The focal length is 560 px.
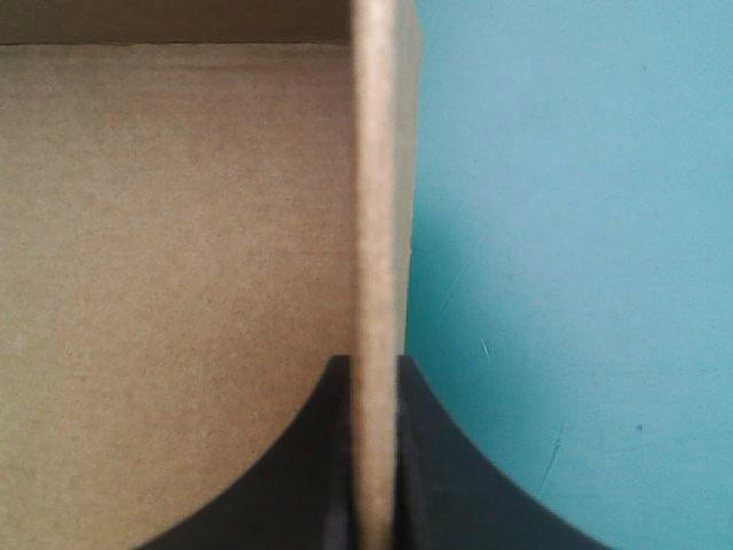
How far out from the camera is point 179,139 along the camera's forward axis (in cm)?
17.5

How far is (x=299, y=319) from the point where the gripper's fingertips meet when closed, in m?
0.057

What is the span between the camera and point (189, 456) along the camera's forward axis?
0.180m

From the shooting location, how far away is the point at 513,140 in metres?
0.289

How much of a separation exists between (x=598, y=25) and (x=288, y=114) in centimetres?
19.5

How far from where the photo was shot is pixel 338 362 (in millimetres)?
113

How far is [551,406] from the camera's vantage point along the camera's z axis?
0.859 ft

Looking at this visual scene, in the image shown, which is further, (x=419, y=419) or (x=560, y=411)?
(x=560, y=411)

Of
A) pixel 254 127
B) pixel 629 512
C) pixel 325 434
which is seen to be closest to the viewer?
pixel 325 434

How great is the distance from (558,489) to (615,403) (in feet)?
0.152

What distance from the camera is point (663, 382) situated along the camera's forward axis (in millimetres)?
258

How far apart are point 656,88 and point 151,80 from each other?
232mm

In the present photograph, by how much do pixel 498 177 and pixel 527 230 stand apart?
0.102 feet

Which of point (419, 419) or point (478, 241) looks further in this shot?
point (478, 241)

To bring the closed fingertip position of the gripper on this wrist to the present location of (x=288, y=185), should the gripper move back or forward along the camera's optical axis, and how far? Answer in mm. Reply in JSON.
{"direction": "forward", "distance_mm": 51}

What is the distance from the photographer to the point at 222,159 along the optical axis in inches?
6.86

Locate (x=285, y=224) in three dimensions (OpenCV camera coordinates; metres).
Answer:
(-0.024, -0.007, 0.173)

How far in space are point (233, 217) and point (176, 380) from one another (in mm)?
54

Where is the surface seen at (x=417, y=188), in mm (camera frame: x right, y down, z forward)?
(27, -32, 298)

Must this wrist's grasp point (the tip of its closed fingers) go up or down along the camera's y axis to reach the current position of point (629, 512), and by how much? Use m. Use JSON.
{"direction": "down", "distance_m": 0.084}

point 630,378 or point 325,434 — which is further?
point 630,378

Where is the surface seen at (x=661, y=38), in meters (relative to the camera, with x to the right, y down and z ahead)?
(0.145, -0.103, 0.280)

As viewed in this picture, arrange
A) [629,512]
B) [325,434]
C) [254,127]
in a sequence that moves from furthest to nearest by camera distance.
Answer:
[629,512]
[254,127]
[325,434]

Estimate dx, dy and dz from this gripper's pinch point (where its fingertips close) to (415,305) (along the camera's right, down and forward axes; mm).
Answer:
(24, -3, 165)

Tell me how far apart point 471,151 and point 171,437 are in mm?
196

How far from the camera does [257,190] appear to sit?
174mm

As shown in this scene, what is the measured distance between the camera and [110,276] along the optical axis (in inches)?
7.01
